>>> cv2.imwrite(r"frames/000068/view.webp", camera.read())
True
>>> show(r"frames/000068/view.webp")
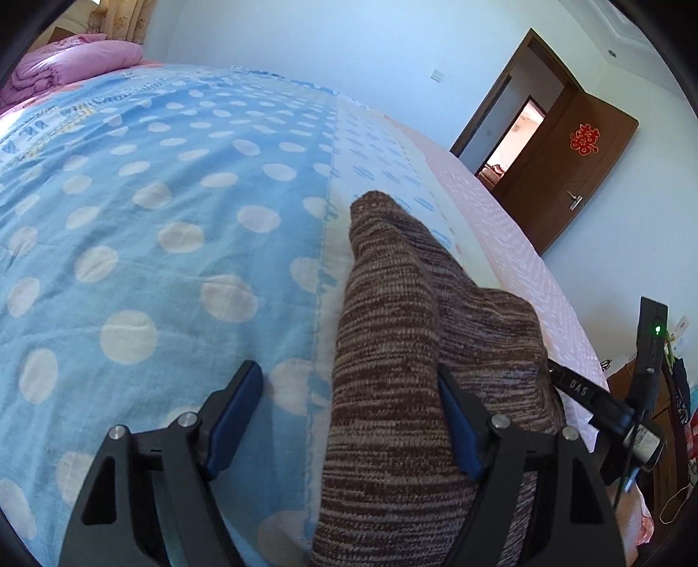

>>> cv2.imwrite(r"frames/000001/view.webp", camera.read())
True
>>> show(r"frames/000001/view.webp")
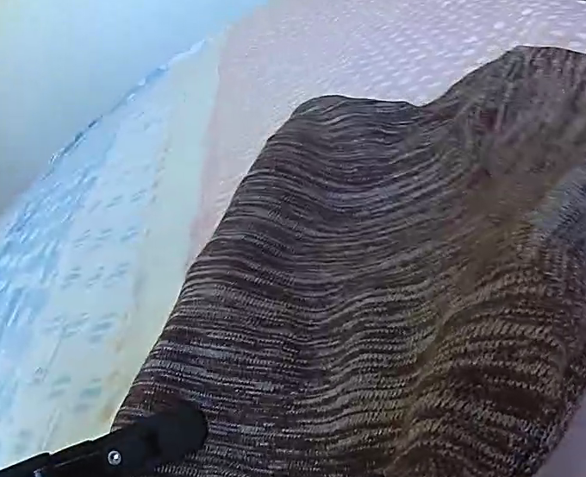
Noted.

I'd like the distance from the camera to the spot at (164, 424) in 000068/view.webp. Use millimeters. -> 77 millimetres
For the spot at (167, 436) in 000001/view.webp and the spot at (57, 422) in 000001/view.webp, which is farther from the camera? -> The spot at (57, 422) in 000001/view.webp
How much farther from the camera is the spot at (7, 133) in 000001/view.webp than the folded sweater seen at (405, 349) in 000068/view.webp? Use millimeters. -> 2214 millimetres
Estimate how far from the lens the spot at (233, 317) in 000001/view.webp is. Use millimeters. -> 217 millimetres
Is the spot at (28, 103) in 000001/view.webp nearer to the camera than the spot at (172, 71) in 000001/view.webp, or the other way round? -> The spot at (172, 71) in 000001/view.webp
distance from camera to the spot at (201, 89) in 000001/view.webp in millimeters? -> 909 millimetres
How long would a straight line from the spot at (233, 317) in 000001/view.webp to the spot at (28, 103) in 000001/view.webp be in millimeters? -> 2518 millimetres
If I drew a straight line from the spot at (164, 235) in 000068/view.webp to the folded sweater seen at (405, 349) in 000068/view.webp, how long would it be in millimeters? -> 146 millimetres
